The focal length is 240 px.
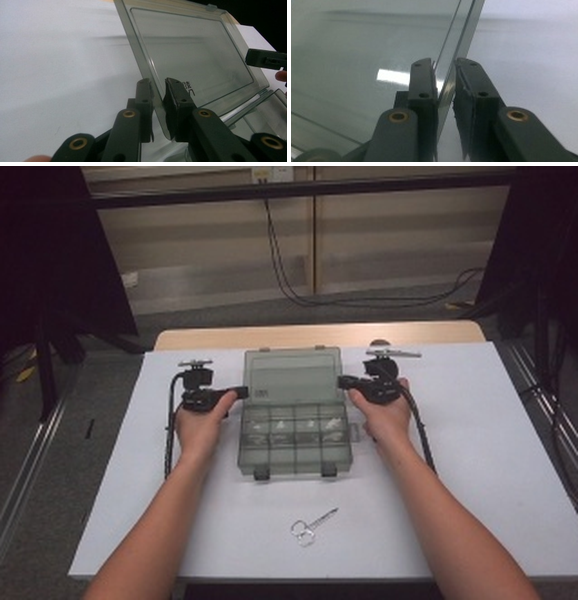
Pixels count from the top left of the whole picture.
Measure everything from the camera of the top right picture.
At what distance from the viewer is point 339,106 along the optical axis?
15.6 cm

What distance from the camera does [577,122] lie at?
0.117m

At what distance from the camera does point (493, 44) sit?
6.22 inches

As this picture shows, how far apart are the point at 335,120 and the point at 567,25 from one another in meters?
0.154

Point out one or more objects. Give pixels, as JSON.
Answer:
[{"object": "lid", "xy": [366, 36]}]

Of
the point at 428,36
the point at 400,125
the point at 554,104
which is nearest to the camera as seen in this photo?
the point at 400,125

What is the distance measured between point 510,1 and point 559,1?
0.103 feet

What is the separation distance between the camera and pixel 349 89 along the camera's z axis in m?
0.160

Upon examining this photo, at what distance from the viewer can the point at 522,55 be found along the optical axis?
146 millimetres

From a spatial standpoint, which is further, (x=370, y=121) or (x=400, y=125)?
(x=370, y=121)

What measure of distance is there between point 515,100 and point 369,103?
0.272ft

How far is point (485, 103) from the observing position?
0.075 meters

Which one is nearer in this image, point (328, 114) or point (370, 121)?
point (370, 121)

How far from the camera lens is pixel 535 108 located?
12.7cm

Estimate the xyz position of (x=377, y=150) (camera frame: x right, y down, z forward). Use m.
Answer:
(-0.013, 0.016, 0.057)

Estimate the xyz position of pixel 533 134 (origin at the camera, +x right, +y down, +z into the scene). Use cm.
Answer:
(2.5, 1.4, 6.4)

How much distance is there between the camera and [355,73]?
0.542ft

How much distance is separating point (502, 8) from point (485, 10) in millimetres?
13
